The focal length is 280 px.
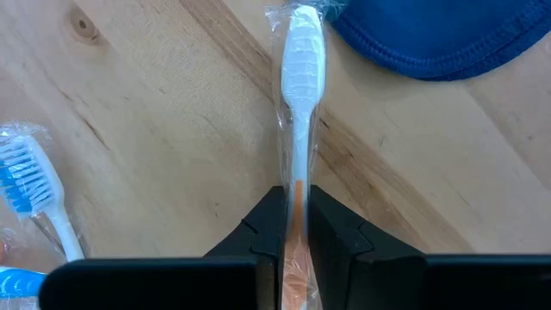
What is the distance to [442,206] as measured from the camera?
9.9cm

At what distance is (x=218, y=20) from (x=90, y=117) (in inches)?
2.54

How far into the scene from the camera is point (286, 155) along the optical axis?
0.338 feet

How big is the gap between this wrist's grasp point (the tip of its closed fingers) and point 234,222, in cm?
2.8

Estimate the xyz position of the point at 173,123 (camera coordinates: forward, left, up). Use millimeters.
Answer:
(108, 39, 11)

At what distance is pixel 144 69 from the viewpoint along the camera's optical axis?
0.345 ft

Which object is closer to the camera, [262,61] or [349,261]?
[349,261]

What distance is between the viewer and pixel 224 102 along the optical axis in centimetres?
10.3

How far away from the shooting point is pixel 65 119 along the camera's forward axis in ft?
0.372

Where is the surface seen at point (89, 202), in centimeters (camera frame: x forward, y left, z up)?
(11.9, 7.9, -2.2)

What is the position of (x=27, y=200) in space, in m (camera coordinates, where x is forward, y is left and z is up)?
(0.103, 0.092, -0.018)

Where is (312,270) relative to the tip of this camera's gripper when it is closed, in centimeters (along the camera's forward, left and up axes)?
(-0.6, -0.4, -2.5)

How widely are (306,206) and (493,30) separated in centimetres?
8.0

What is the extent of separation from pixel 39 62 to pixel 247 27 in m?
0.086

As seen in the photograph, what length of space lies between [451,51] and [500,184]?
1.92 inches

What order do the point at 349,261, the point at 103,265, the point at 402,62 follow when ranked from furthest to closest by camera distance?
the point at 402,62
the point at 349,261
the point at 103,265

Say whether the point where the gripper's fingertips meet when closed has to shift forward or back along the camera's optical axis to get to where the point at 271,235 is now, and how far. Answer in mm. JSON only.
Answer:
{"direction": "back", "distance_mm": 42}

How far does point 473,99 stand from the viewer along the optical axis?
9.1cm

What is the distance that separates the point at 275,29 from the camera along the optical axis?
0.315ft

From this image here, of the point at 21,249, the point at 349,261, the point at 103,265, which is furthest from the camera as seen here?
the point at 21,249

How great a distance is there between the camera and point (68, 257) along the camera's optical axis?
0.385 ft

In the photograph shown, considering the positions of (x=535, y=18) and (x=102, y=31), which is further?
(x=102, y=31)

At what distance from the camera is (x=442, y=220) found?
10.0cm

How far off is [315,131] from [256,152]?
0.023 metres

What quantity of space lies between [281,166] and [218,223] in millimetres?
35

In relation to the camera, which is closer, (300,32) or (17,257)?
(300,32)

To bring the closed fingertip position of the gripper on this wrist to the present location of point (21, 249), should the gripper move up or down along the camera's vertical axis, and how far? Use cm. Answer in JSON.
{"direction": "down", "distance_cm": 2.6}
